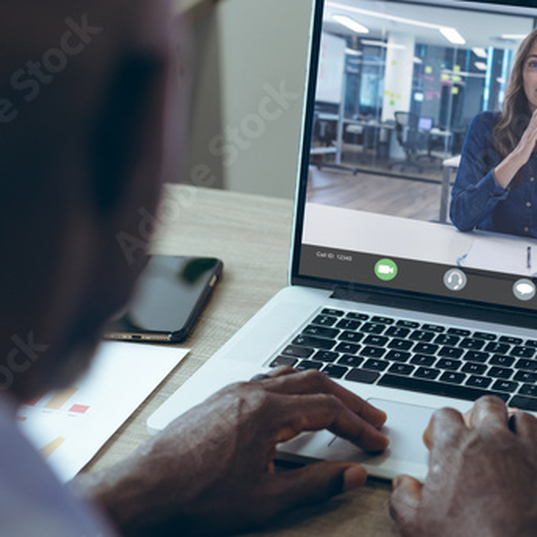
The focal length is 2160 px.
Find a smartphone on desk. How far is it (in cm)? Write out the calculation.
Pixel: (167, 300)
Opposite edges: (116, 341), (217, 258)
Size in the image = √((217 − 116)² + (341 − 258)²) = 131 px
Physical size ≈ 9.7 cm
Distance = focal length × physical size ÷ size in the image = 2160 × 9.7 ÷ 131 = 159.9 cm
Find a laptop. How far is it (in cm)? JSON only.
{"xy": [500, 281], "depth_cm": 156.7}
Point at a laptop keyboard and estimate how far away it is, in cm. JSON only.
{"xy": [486, 366], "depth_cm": 150.5}
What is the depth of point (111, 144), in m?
1.05
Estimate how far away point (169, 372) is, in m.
1.52
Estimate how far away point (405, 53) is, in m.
1.58
